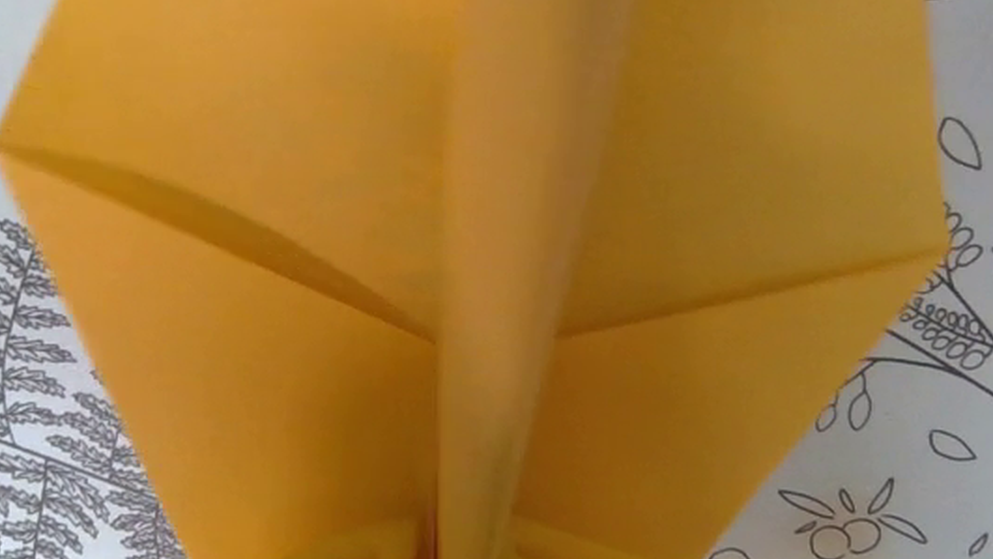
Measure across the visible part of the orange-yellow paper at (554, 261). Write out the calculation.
True size ≈ 10.4 cm
Edge pixels: (51, 261), (932, 261)
Size in pixels = 932 - 51 = 881 px
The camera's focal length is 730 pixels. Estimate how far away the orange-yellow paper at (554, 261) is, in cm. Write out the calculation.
Distance = focal length · true size / size in pixels = 730 · 10.4 / 881 = 8.6 cm
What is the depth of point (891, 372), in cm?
8.7
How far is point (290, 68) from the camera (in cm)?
8.0
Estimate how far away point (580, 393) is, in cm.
8.7
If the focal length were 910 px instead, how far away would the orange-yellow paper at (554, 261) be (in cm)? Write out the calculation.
Distance = focal length · true size / size in pixels = 910 · 10.4 / 881 = 10.7 cm
